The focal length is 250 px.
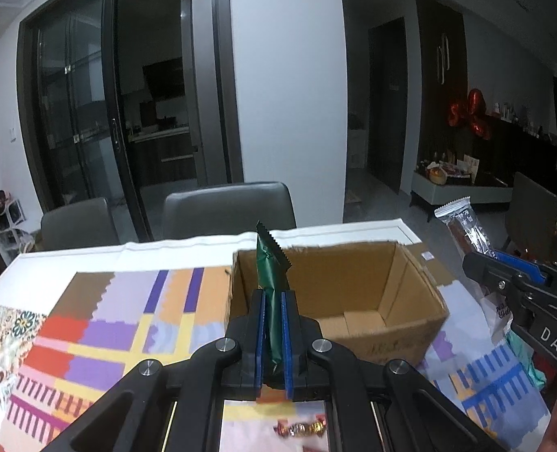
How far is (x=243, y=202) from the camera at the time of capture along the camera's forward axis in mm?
678

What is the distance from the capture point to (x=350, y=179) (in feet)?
10.20

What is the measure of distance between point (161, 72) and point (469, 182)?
153.21 inches

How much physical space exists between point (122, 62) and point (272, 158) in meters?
3.03

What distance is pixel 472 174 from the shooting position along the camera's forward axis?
1.95 metres

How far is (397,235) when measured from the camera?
61.5 centimetres

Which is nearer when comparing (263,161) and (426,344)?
(426,344)

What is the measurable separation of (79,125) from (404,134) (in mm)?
2940

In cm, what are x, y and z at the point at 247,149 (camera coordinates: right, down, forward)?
(-16.5, -40.6, 128.0)

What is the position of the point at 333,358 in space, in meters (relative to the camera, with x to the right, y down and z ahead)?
(0.017, 0.040, 0.067)

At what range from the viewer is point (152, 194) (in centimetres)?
292.6

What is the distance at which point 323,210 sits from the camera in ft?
4.97

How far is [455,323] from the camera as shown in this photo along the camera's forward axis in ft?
1.13

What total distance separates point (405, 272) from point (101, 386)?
0.49 meters

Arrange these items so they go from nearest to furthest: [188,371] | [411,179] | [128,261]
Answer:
1. [188,371]
2. [128,261]
3. [411,179]

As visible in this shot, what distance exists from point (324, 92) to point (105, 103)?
125.9 cm

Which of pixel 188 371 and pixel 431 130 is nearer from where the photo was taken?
pixel 188 371

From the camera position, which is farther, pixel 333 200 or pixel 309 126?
pixel 333 200

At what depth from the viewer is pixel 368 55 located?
106.71 inches

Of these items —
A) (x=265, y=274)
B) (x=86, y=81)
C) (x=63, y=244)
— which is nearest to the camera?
(x=265, y=274)

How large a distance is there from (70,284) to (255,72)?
1.18 m

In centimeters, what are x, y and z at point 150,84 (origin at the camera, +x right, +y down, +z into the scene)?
(-175.3, -198.1, 274.0)

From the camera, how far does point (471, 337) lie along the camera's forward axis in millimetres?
309
